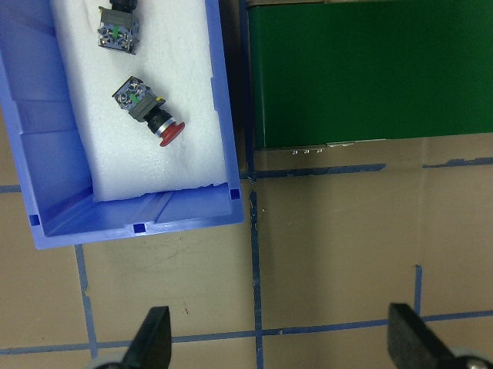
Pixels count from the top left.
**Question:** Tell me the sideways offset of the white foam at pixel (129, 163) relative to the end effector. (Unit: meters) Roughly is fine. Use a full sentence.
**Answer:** The left-right offset of the white foam at pixel (129, 163) with respect to the end effector is 0.16 meters left.

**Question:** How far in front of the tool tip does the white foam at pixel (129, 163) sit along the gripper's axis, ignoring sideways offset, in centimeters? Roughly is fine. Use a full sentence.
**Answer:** The gripper's remaining advance to be level with the white foam at pixel (129, 163) is 28 centimeters.

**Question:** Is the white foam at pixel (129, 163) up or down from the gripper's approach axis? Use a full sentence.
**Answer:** In the end effector's frame, the vertical direction toward the white foam at pixel (129, 163) is up.

